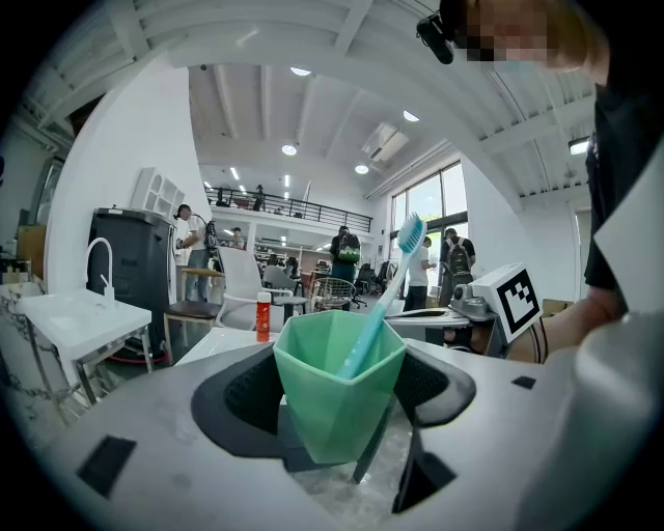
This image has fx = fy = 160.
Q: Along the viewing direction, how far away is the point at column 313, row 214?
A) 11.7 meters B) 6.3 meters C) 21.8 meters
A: B
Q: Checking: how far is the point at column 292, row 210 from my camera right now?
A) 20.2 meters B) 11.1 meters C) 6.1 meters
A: C
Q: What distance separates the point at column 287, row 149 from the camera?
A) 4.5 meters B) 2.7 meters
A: A
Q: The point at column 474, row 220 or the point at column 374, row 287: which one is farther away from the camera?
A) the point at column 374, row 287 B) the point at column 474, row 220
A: A
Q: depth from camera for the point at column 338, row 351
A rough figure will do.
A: 0.1 meters.
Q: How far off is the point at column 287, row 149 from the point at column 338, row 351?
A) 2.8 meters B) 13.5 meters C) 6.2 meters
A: C
